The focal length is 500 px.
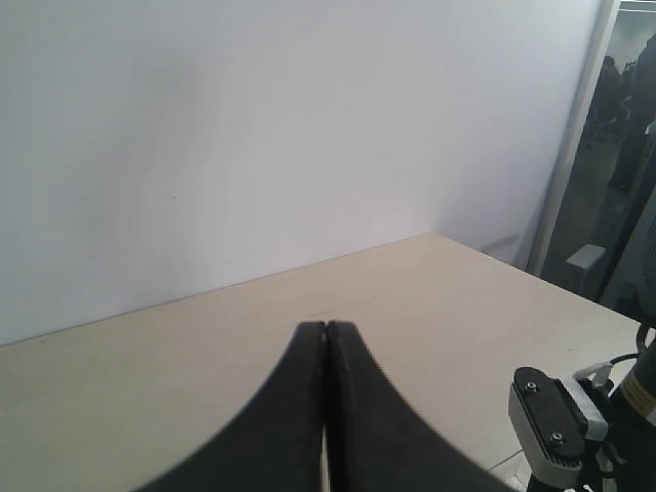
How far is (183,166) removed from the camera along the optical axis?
2.284 ft

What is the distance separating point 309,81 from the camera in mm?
782

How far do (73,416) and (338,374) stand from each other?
21.43 inches

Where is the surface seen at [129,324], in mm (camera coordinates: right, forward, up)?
(-268, 696, -139)

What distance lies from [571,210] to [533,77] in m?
0.565

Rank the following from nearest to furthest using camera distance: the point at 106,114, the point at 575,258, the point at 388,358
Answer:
the point at 106,114
the point at 388,358
the point at 575,258

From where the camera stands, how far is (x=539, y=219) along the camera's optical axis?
1.517 meters

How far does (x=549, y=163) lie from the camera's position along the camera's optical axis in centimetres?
142.8

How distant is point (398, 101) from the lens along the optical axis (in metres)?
0.931

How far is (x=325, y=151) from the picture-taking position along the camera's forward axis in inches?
33.70

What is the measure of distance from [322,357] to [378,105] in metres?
0.842

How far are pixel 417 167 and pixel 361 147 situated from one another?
18.3 cm

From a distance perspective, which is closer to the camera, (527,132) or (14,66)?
(14,66)

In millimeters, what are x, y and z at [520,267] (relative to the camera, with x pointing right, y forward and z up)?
(592, 1544, -134)

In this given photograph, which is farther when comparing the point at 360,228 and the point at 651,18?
the point at 651,18

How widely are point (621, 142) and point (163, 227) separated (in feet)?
4.922

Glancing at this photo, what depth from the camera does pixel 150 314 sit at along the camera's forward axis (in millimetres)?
725

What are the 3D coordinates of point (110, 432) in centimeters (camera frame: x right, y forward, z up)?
(-22.0, 51.9, -21.3)

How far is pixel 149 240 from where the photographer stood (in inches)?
27.62

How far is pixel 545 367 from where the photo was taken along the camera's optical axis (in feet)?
2.326

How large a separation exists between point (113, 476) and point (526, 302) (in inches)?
27.10

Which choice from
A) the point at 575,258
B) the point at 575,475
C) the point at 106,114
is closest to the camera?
the point at 575,475

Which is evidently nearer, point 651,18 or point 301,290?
point 301,290
